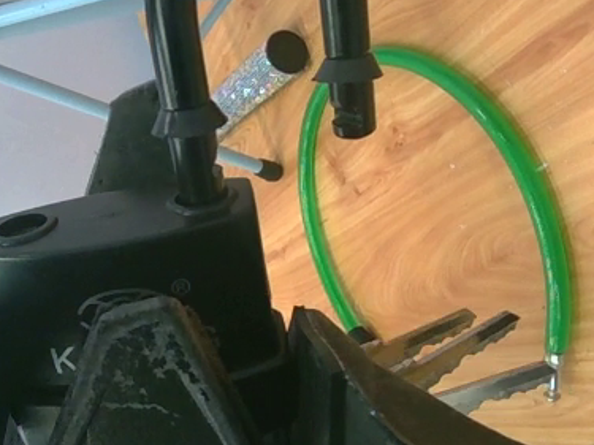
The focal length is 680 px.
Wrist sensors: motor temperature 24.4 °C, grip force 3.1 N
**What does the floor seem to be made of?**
Wood, or a wood-look material

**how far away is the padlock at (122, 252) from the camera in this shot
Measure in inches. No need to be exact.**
4

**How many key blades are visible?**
Three

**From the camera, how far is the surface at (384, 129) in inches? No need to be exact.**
20

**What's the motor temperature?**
24.4 °C

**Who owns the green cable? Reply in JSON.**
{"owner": null, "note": "can't tell from the photo"}

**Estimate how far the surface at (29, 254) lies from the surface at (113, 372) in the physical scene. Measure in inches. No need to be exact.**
1

